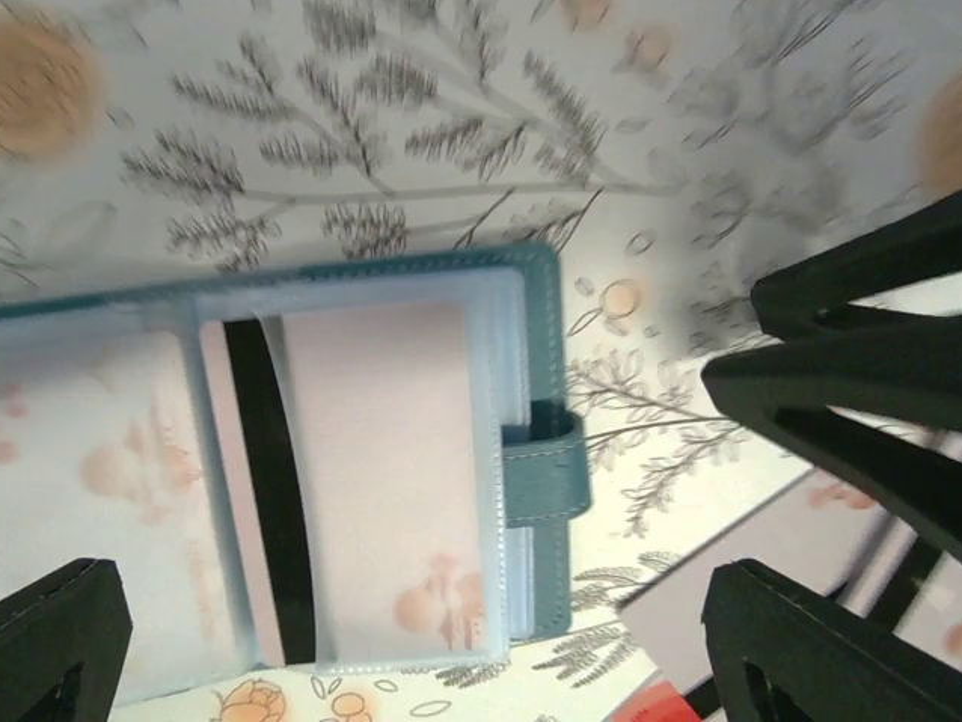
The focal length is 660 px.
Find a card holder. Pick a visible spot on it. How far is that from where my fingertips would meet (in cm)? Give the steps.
Where the fingertips would meet: pixel (419, 594), depth ≈ 9.5 cm
Card holder: pixel (251, 434), depth ≈ 14.2 cm
Forward = object depth - fingertip depth = 14.2 - 9.5 = 4.7 cm
Right of the fingertips ≈ -3.6 cm
Down from the fingertips ≈ -1.8 cm
Total distance = √(forward² + right² + down²) = √(4.7² + (-3.6)² + (-1.8)²) = 6.2 cm
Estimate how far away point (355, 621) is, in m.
0.15
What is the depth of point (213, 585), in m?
0.15
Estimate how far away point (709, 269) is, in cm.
15.5
